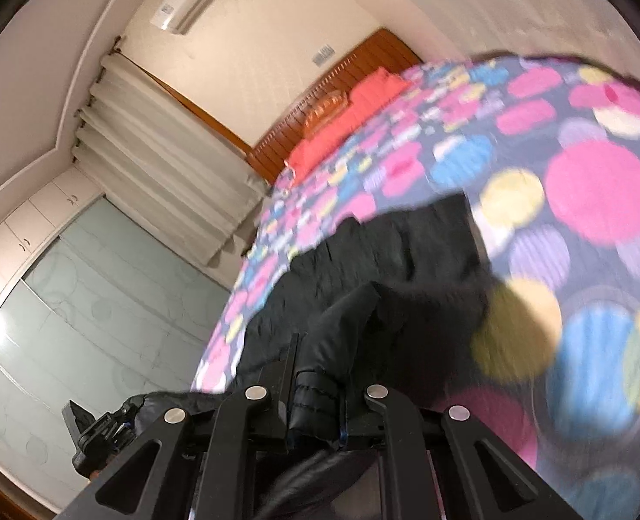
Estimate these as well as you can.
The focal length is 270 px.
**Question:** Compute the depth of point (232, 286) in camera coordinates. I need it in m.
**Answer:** around 2.837 meters

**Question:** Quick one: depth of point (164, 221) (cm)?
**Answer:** around 228.9 centimeters

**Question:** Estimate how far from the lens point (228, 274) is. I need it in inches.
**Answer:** around 108.5 inches

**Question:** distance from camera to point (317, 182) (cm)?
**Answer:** around 118.1 centimeters

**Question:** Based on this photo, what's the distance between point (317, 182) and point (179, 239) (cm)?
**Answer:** around 188.3 centimeters

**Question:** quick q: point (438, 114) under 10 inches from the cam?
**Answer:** no

